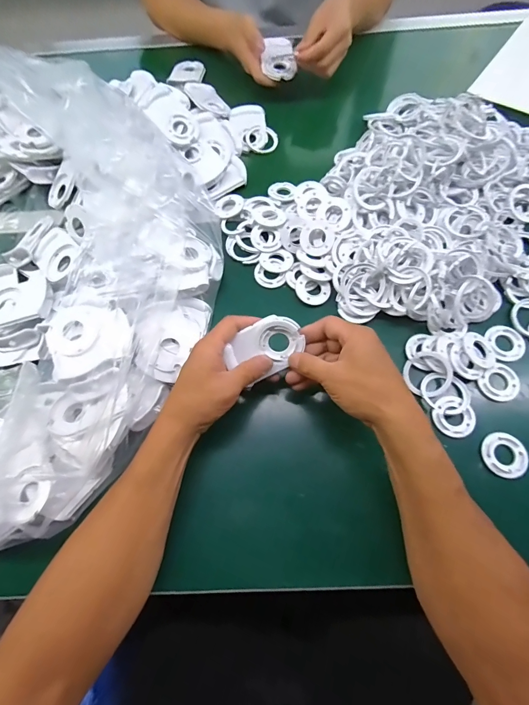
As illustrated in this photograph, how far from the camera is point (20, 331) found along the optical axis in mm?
412

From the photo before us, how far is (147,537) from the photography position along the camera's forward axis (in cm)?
30.2

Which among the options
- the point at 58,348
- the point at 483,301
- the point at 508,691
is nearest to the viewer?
the point at 508,691

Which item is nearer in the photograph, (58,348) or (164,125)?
(58,348)

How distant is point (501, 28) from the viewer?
60.1cm

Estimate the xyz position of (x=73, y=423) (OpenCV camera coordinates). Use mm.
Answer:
(-202, 75, 361)

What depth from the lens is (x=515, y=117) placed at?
1.767ft

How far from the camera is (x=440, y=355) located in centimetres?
38.5

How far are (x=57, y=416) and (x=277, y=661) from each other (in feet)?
1.344

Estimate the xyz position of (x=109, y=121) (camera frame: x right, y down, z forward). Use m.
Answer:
(-0.189, -0.281, 0.415)

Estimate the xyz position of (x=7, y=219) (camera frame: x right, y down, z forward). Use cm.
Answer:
(-38.0, -19.8, 50.5)

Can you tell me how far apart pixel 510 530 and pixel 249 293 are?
1.221 ft

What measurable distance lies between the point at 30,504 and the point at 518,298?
0.589m

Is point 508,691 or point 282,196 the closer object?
point 508,691

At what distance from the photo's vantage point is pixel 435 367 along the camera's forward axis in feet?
1.257

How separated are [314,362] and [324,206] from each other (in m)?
0.230

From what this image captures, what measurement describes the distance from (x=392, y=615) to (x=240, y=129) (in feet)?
2.379

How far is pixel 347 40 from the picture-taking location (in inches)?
20.36

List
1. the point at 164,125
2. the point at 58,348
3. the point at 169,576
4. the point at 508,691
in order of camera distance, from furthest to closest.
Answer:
1. the point at 164,125
2. the point at 58,348
3. the point at 169,576
4. the point at 508,691

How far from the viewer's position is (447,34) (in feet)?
2.107

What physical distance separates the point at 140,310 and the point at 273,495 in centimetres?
24.8

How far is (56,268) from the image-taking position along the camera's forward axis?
43.4 centimetres

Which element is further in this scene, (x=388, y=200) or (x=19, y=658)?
(x=388, y=200)
